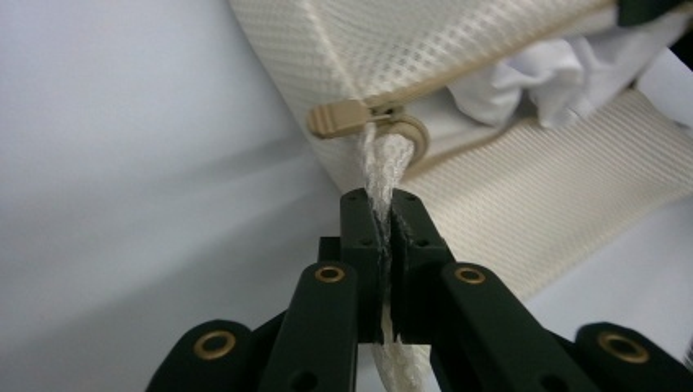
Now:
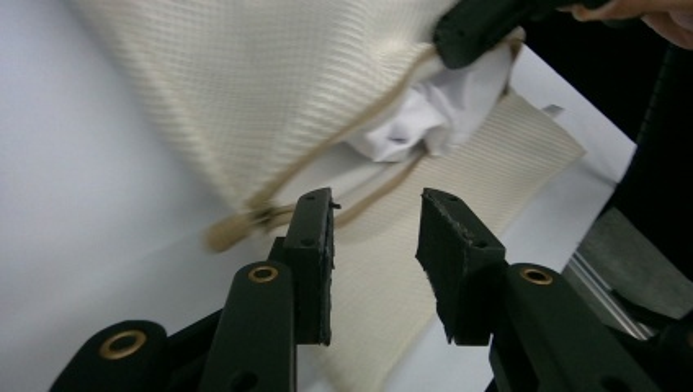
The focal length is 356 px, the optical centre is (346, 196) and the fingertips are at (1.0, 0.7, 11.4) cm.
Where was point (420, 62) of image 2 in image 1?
[596, 9]
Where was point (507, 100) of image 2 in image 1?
[633, 93]
